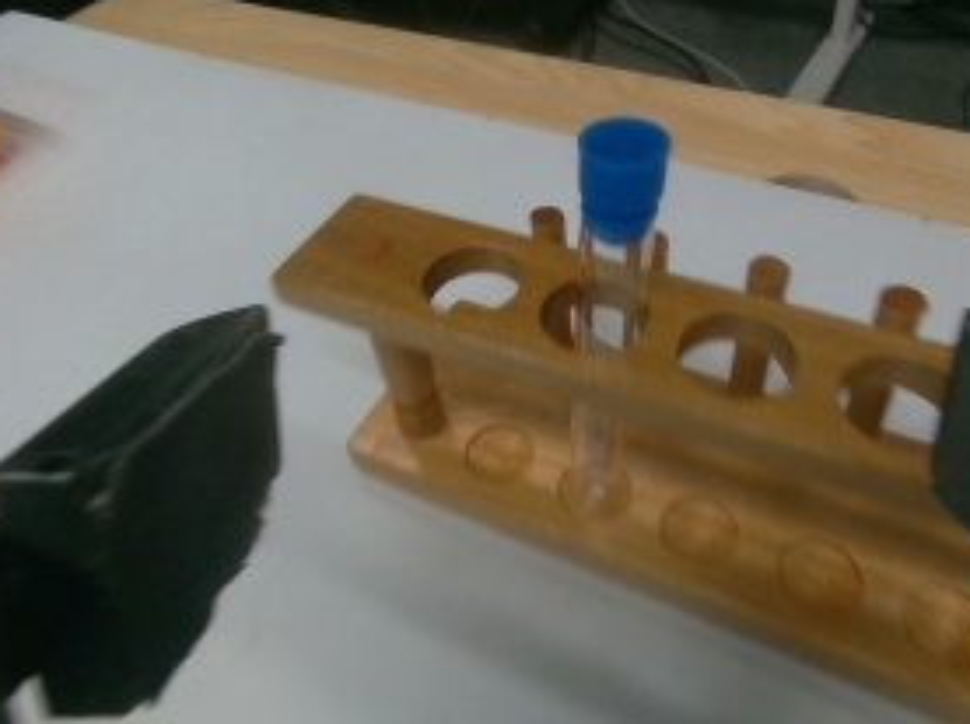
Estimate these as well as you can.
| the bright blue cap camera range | 13.2 cm. |
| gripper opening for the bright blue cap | 1.4 cm. |
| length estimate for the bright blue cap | 2.2 cm. |
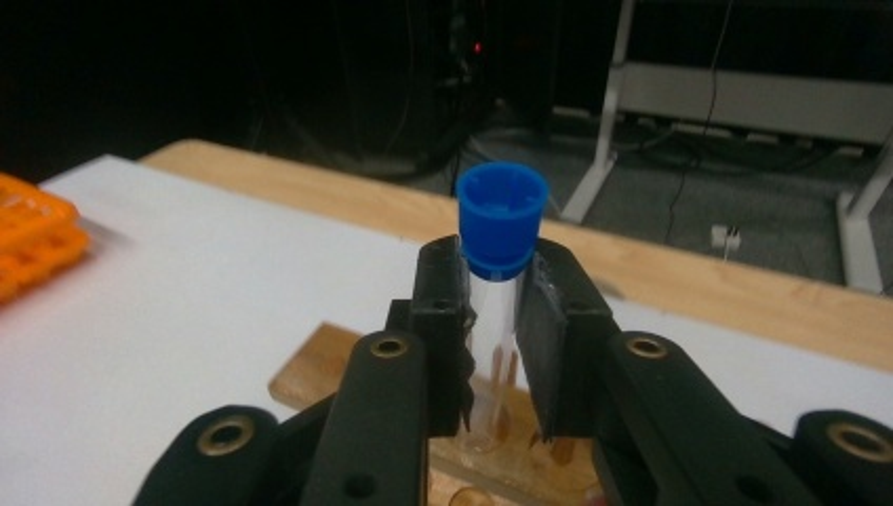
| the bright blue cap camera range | 7.6 cm. |
